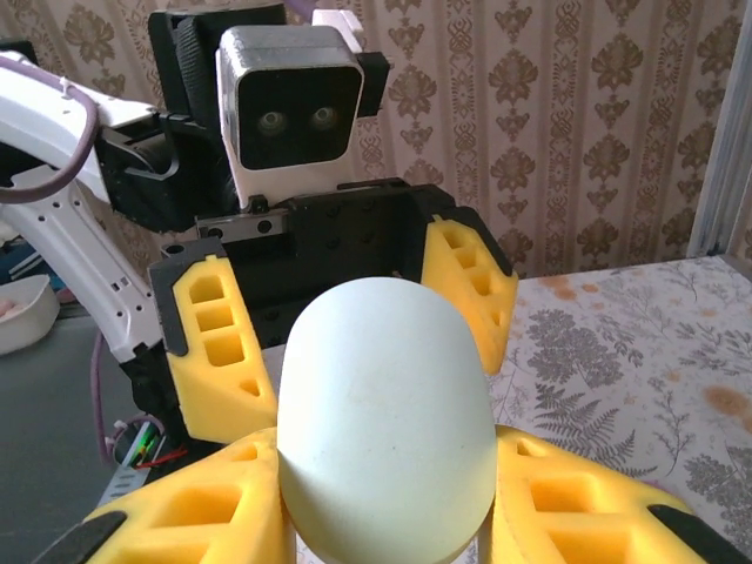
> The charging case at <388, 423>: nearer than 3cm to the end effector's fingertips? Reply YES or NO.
YES
